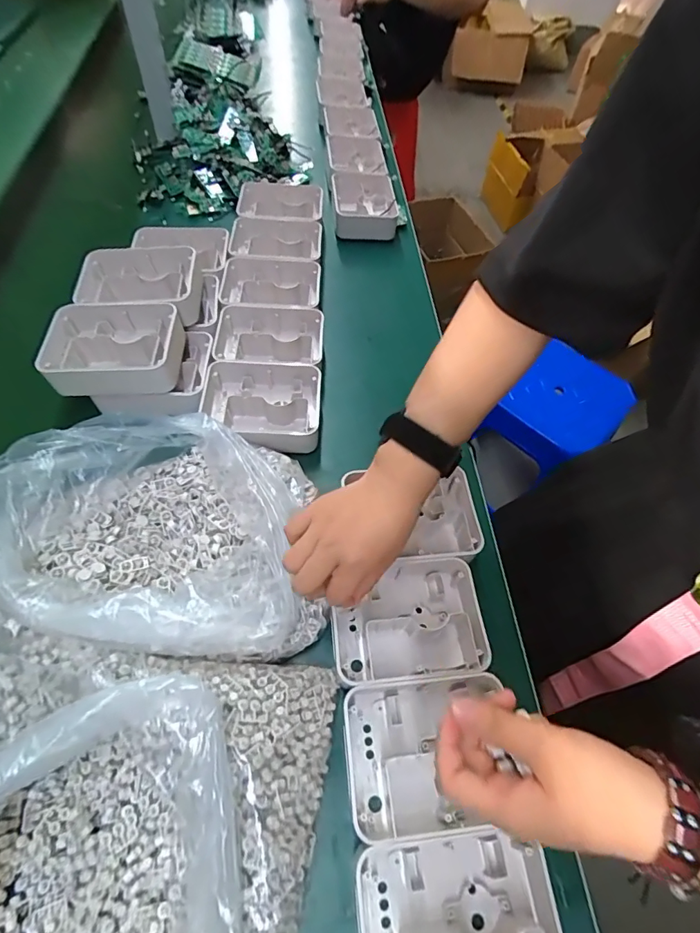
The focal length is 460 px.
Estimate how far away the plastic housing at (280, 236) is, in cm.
66.5
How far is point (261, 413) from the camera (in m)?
0.50
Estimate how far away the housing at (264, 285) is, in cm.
62.1
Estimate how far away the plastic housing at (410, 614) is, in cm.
41.5
